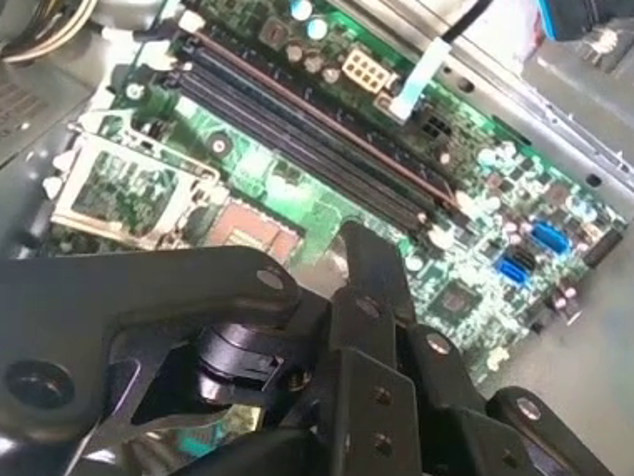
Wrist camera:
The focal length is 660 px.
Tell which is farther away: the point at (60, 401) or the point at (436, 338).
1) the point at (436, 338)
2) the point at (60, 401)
1
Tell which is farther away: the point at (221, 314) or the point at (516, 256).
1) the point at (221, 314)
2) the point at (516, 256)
2
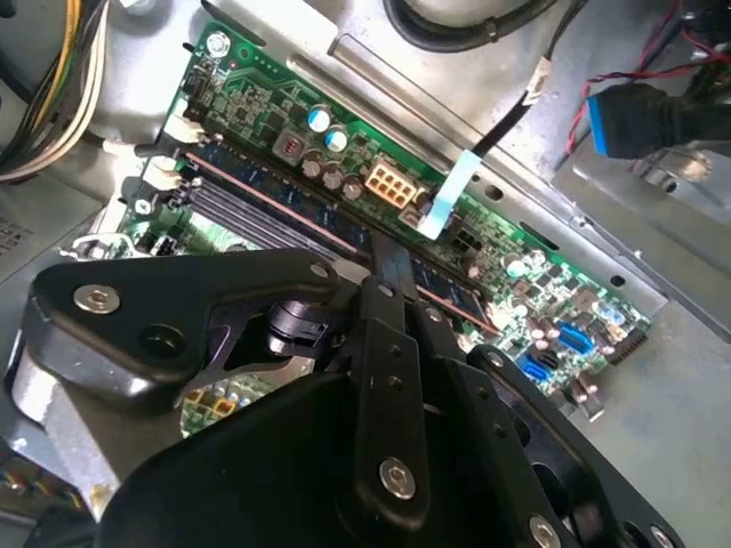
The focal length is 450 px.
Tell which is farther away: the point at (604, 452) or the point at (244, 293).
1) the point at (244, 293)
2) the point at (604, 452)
2
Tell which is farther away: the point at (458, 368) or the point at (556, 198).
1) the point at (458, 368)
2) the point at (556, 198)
2
